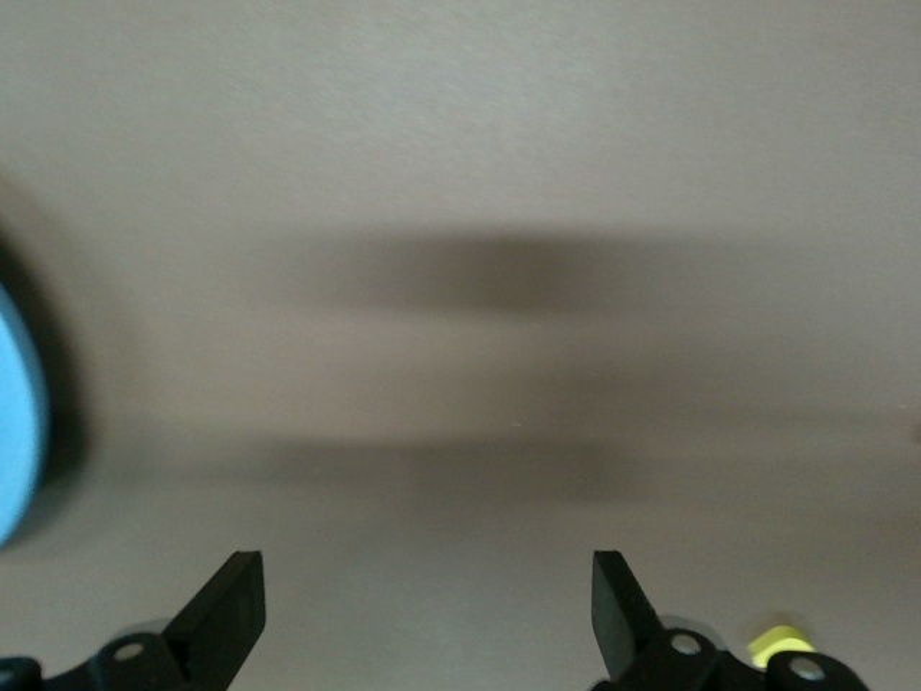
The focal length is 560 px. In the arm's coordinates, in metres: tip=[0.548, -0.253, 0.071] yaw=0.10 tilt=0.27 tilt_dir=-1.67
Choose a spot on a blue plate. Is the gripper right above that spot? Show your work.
Blue plate: at (33, 428)
Spot straight below the gripper: (449, 436)
Error right in the image ~ -0.159 m
Error up in the image ~ 0.016 m
Image right, in the arm's axes = (cos(yaw), sin(yaw)) = (cos(0.10), sin(0.10)) = (0.995, 0.100)
Image up, in the arm's axes = (-sin(yaw), cos(yaw)) = (-0.100, 0.995)
Move = error right * image right + error up * image up = -0.159 * (0.995, 0.100) + 0.016 * (-0.100, 0.995) = (-0.160, 0.000) m
New position = tip + move = (0.548, -0.253) + (-0.160, 0.000) = (0.388, -0.253) m
Distance to move = sqrt((-0.160)**2 + 0.000**2) = 0.160 m
Lined up (within 0.02 m)? 0.160 >= 0.02, so no
